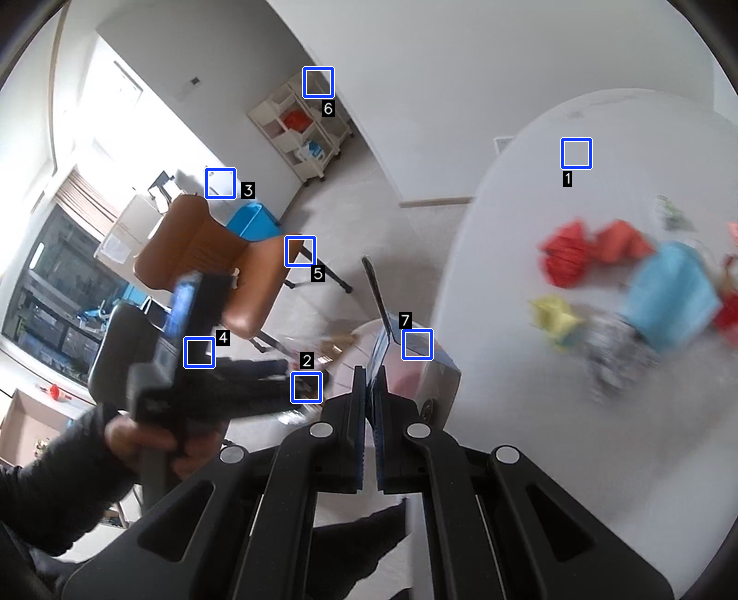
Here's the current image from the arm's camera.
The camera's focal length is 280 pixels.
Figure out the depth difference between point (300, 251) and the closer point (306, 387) 85.1 cm
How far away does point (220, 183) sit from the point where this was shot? 182.5 cm
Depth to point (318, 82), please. 203.7 cm
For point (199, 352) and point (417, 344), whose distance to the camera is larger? Point (199, 352)
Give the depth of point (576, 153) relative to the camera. 28.1 cm
